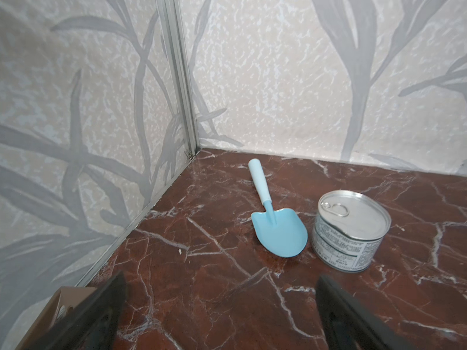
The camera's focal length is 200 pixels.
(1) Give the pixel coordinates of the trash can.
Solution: I don't see the trash can anywhere in the frame.
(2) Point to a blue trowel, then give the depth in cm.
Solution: (277, 230), 30 centimetres
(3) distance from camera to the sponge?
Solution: I don't see a sponge.
